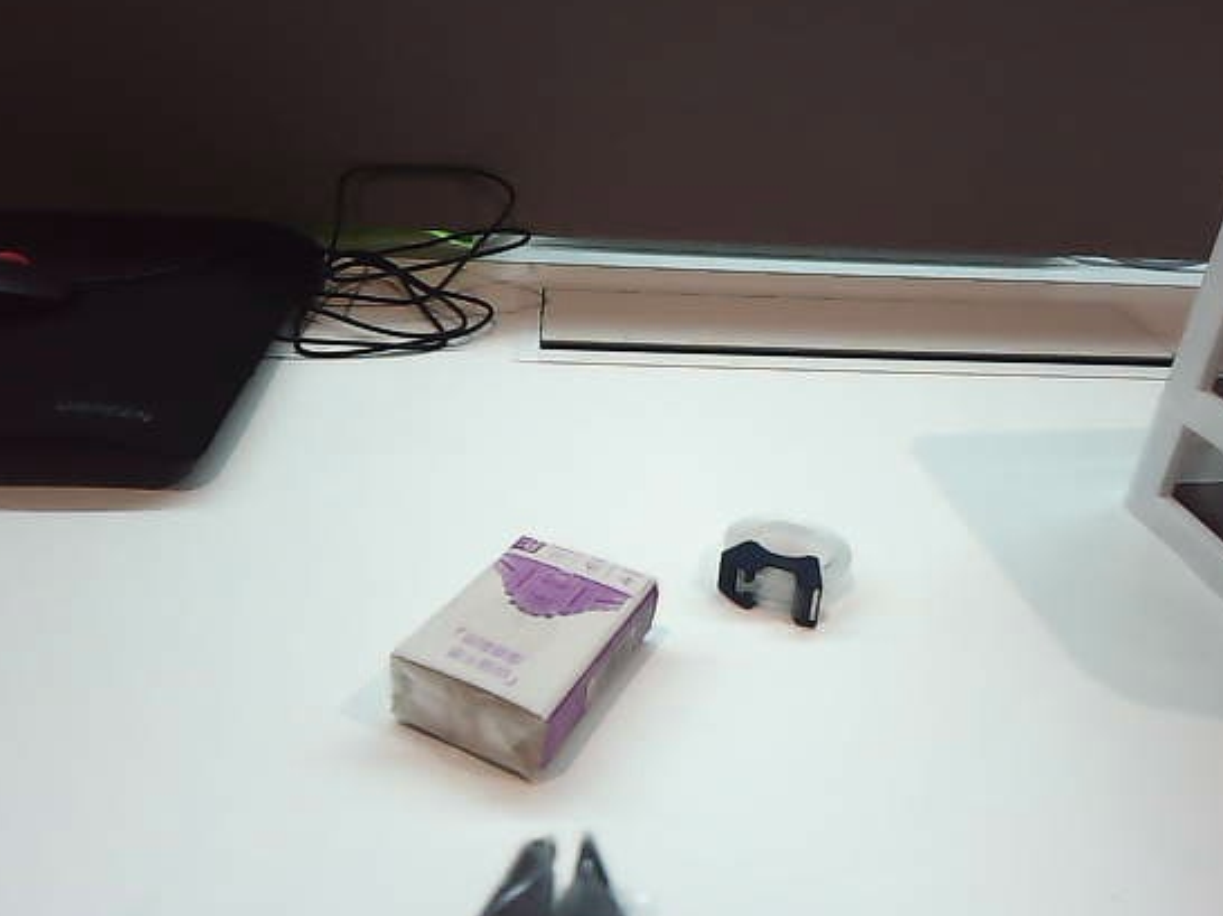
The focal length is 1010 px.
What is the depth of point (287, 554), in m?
0.378
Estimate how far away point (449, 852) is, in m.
0.270
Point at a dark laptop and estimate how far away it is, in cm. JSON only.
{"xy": [83, 339], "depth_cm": 46.7}
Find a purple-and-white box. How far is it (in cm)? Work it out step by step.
Pixel: (527, 652)
Edge pixels: (440, 612), (612, 689)
Apparent size = √((612 − 440)² + (689 − 612)²) = 188 px
Real size ≈ 5.8 cm
Depth = focal length × real size ÷ apparent size = 1010 × 5.8 ÷ 188 = 31.2 cm
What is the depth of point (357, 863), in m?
0.266
